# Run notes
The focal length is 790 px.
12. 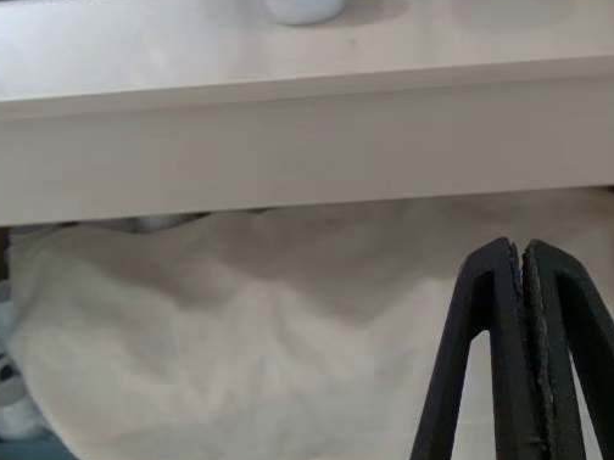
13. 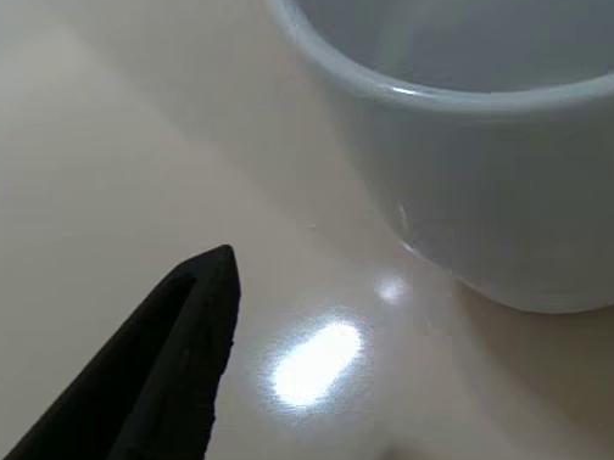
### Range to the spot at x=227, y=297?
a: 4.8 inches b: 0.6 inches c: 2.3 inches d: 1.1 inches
a

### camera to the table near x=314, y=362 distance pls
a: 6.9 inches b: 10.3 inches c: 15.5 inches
a

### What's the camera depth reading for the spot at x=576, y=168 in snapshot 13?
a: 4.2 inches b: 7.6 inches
a

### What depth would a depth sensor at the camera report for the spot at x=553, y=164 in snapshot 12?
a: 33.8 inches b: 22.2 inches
b

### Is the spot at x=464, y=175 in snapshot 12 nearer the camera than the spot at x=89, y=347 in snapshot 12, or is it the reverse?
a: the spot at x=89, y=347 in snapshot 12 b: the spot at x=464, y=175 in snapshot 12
b

